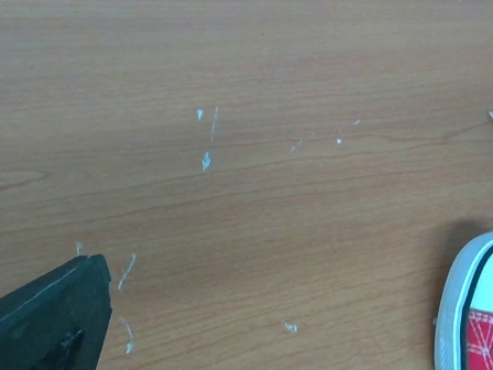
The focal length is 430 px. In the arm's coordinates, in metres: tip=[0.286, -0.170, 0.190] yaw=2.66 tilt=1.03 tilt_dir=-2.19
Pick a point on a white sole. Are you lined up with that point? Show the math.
White sole: pixel (448, 326)
Spot straight below the gripper: (236, 357)
Gap right in the image ≈ 0.121 m
Gap up in the image ≈ 0.017 m
Image right, in the arm's axes = (cos(yaw), sin(yaw)) = (cos(2.66), sin(2.66)) = (-0.886, 0.463)
Image up, in the arm's axes = (-sin(yaw), cos(yaw)) = (-0.463, -0.886)
Move = gap right · image right + gap up · image up = 0.121 · (-0.886, 0.463) + 0.017 · (-0.463, -0.886) = (-0.115, 0.041) m
Goal = tip + move = (0.286, -0.170) + (-0.115, 0.041) = (0.171, -0.129) m
Distance to move = √((-0.115)² + 0.041²) = 0.122 m
Lined up (within 0.02 m)? 0.122 ≥ 0.02, so no
